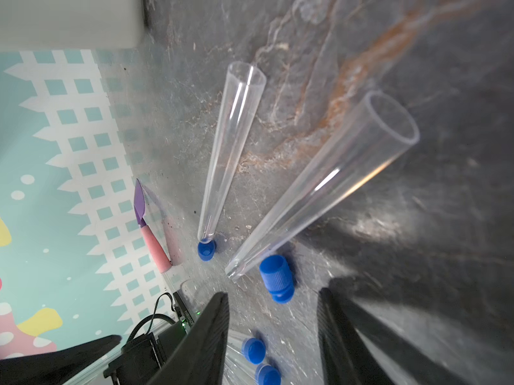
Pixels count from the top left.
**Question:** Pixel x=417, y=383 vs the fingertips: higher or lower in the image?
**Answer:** In the image, pixel x=417, y=383 appears lower than the fingertips.

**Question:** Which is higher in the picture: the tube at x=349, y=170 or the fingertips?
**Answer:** The tube at x=349, y=170 is higher in the picture.

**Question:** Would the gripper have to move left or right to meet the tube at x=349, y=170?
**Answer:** Right, I think.

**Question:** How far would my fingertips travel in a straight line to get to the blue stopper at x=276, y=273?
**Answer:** Something like 1.5 centimeters.

